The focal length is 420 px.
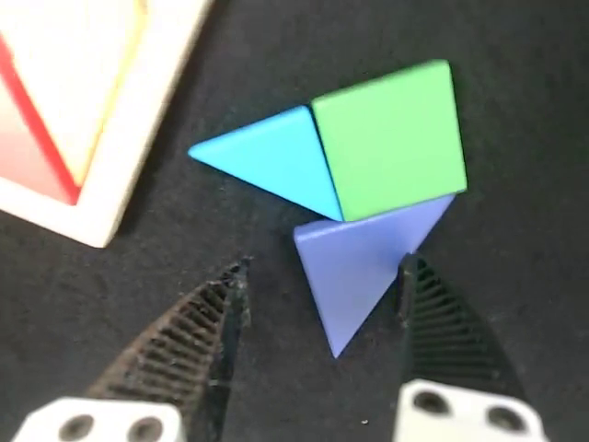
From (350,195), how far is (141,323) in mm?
85

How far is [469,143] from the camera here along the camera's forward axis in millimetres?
123

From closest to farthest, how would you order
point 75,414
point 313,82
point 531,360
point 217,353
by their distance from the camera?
point 75,414 → point 217,353 → point 313,82 → point 531,360

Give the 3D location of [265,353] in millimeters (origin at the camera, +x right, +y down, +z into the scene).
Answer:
(-9, 50, 152)

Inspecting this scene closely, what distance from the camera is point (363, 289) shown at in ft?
0.438

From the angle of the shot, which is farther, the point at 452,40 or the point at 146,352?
the point at 452,40

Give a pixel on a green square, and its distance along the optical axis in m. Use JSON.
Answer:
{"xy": [391, 138], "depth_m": 0.113}

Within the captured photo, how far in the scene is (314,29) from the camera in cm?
11.0

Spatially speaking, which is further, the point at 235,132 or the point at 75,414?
the point at 235,132

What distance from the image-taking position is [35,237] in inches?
5.17

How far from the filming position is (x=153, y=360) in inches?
3.50

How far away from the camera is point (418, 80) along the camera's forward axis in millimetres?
107

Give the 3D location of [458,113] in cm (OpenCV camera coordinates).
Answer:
(4.8, -2.9, 12.0)

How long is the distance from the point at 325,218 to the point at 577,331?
0.340ft

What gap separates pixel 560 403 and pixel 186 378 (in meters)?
0.157

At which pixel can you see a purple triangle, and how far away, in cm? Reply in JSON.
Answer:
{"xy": [361, 265], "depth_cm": 13.0}

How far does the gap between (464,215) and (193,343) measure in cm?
9.0

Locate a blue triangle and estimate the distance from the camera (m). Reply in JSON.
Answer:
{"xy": [268, 163], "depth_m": 0.115}

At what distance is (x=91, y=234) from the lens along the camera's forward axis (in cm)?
12.3

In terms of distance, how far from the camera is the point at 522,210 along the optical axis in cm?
13.2
